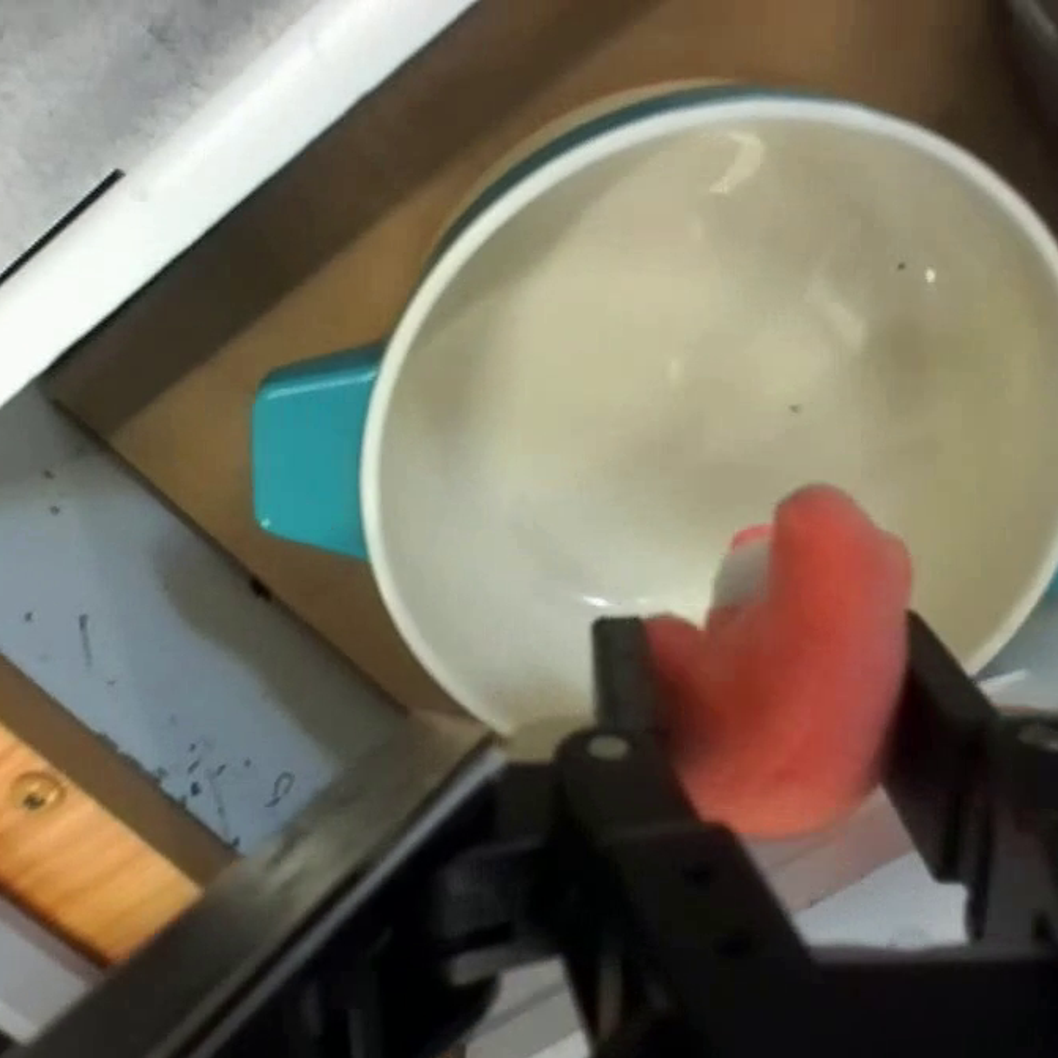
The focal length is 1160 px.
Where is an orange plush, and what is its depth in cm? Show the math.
Pixel: (776, 675)
Endpoints: (734, 603), (881, 768)
Span in the image = sqrt((881 - 734)^2 + (768 - 603)^2) = 221 px
True span ≈ 3.1 cm
Distance = focal length * true span / span in the image = 1160 * 3.1 / 221 = 16.3 cm
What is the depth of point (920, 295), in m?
0.200
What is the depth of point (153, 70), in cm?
67.0
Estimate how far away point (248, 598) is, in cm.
26.1
